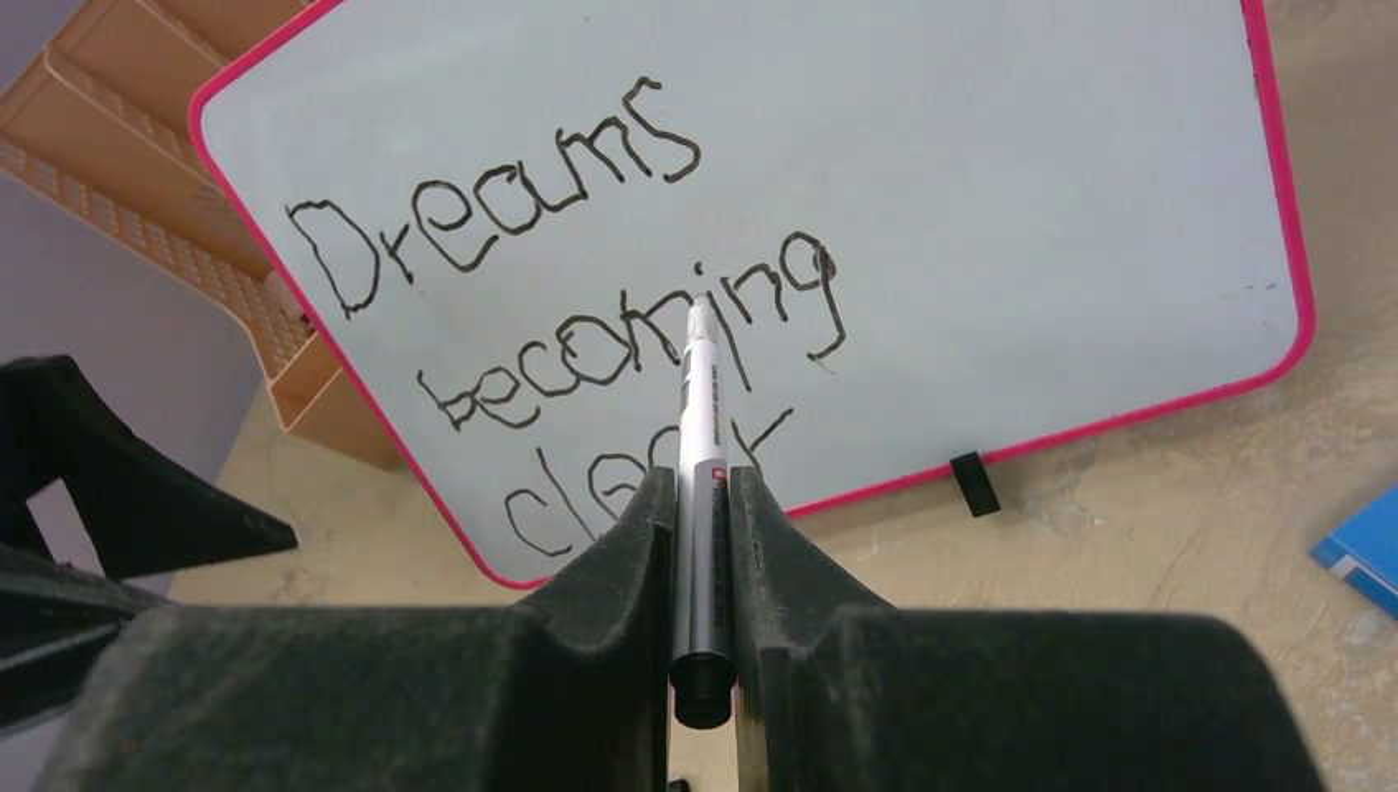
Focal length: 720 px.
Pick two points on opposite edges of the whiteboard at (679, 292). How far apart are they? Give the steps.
True span: about 44.2 cm
Edge pixels: (300, 292), (1308, 292)
Span in pixels = 1308 - 300 = 1008 px
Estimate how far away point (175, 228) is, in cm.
64.3
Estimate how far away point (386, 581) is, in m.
0.523
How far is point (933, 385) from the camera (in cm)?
31.4
